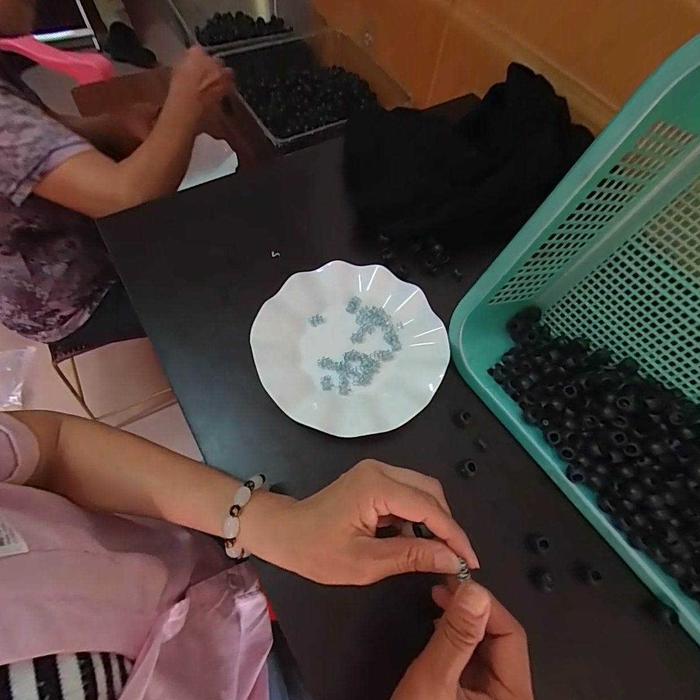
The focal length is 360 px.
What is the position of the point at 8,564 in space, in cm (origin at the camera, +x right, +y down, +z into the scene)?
(-16.3, 10.2, 17.4)

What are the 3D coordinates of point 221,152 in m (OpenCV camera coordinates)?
(-0.264, -0.406, 0.747)

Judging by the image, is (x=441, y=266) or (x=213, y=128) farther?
(x=213, y=128)

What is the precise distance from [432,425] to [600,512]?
15.6 cm

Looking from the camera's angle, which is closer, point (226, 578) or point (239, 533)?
point (239, 533)

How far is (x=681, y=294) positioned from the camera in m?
0.298

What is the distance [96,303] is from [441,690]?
78.6 centimetres

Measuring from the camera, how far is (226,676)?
302mm

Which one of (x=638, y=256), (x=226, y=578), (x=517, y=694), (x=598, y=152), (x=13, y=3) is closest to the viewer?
(x=517, y=694)

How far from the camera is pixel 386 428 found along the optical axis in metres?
0.327

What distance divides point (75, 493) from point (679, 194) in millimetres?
524

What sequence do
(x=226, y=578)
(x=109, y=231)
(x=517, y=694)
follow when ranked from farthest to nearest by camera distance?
(x=109, y=231), (x=226, y=578), (x=517, y=694)

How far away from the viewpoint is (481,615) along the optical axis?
20.8 centimetres

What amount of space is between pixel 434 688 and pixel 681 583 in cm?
23.5

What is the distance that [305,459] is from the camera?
337 mm

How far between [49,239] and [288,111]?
1.667 ft

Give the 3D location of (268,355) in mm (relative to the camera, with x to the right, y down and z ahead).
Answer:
(-79, 6, 353)

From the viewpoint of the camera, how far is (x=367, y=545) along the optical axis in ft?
0.765

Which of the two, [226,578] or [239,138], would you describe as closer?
[226,578]

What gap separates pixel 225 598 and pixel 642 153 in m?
0.482

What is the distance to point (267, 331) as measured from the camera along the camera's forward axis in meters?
0.363

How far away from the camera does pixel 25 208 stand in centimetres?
55.4

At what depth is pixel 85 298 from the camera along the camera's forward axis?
0.685 m
